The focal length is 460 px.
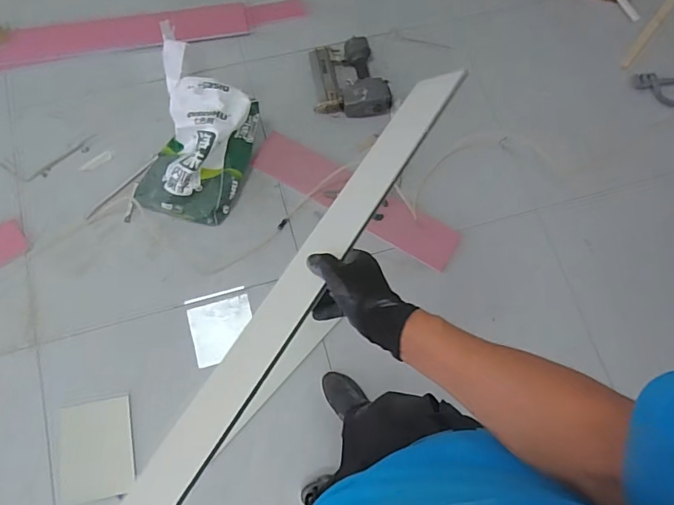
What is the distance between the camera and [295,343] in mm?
1293

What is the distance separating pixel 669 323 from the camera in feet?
4.719

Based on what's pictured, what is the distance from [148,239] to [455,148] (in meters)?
0.946

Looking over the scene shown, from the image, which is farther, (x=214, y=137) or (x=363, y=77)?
(x=363, y=77)

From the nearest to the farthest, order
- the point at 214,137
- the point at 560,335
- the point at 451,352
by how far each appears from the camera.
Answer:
the point at 451,352 → the point at 214,137 → the point at 560,335

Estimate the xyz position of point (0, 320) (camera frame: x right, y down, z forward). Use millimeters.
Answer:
(-915, 185, 1243)

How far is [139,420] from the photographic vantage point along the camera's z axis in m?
1.252

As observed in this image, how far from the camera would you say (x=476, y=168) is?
4.605ft

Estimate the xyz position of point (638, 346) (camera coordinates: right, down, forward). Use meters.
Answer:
(0.954, 0.299, 1.445)

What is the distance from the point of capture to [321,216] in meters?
1.392

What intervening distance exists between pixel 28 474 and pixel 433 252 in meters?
1.268

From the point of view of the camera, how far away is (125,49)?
4.574 ft

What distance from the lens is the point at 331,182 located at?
4.667 ft

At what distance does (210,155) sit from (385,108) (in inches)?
20.82

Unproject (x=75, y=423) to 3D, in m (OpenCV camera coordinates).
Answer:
(-0.697, 0.456, 1.221)

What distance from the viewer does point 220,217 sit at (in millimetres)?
1333

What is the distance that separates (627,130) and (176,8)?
4.807 ft

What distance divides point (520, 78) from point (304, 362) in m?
1.181

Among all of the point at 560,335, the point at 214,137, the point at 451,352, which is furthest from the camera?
the point at 560,335

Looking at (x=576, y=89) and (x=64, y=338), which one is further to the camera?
(x=576, y=89)

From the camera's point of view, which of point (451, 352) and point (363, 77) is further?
point (363, 77)

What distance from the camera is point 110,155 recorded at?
135.7cm

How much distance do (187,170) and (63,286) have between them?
1.563 feet
